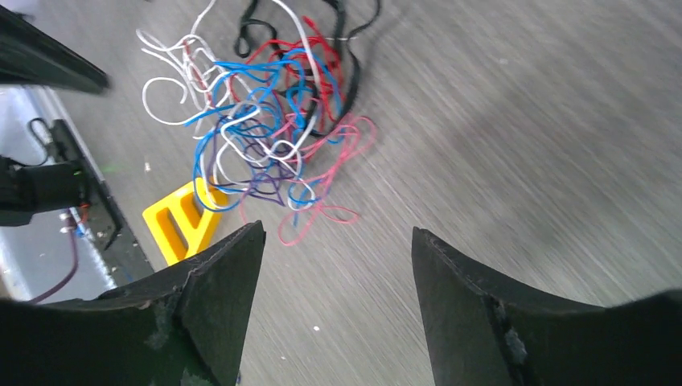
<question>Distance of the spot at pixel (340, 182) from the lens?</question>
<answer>271 millimetres</answer>
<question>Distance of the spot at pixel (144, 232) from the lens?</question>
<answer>442 millimetres</answer>
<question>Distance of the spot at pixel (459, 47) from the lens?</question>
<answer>210 millimetres</answer>
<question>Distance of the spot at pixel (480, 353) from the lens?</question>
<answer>77 millimetres</answer>
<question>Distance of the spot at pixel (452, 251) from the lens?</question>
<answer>111 millimetres</answer>
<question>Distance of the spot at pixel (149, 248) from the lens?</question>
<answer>443 millimetres</answer>
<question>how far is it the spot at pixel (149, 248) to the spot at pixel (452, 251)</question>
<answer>439 millimetres</answer>
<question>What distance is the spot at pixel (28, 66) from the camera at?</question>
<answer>173 millimetres</answer>
